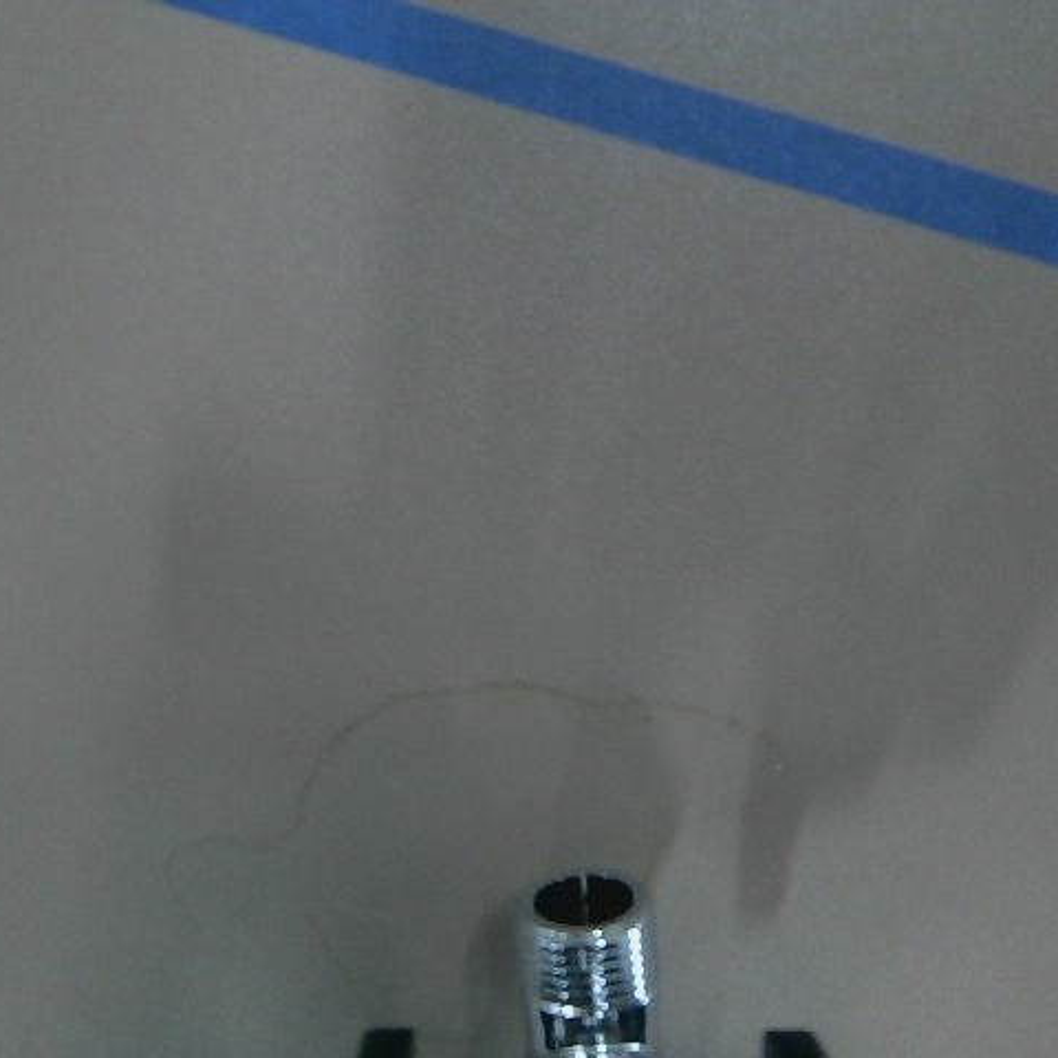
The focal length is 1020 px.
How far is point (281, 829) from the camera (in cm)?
17.9
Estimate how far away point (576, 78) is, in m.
0.155
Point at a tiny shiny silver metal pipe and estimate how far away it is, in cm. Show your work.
Position in the image: (589, 942)
Opposite edges: (527, 964), (653, 964)
Apparent span = 653 - 527 = 126 px
Actual span ≈ 1.8 cm
Distance = focal length · actual span / apparent span = 1020 · 1.8 / 126 = 14.6 cm
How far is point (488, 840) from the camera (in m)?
0.178
